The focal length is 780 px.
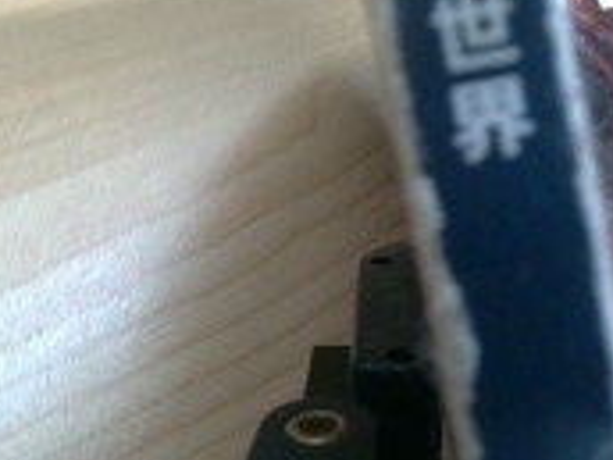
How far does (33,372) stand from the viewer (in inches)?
6.01

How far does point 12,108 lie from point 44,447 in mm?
79

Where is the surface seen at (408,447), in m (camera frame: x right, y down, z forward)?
(0.011, 0.023, 0.081)

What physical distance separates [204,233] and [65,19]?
69 mm

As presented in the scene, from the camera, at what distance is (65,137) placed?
7.23 inches

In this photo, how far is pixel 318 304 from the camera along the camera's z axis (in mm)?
178

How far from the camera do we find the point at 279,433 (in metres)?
0.073

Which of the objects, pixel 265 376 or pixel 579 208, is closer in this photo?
pixel 579 208

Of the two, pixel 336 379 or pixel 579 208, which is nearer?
pixel 579 208

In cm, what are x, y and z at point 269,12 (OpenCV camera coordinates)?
(-1.0, -6.2, 22.6)

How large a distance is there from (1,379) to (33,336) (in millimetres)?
10

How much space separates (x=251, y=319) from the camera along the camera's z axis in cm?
17.1

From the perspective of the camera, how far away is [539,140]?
44mm

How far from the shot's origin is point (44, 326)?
0.519 feet

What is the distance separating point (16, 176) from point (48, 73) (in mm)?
31

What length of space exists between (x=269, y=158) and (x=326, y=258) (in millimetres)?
31

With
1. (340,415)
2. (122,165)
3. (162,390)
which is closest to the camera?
(340,415)

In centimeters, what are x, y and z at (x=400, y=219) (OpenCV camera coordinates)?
(2.5, -0.3, 19.8)

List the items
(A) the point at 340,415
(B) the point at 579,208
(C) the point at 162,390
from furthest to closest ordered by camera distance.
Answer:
(C) the point at 162,390, (A) the point at 340,415, (B) the point at 579,208

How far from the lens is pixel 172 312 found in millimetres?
167

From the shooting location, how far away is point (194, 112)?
198 millimetres

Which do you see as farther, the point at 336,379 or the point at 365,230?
the point at 365,230
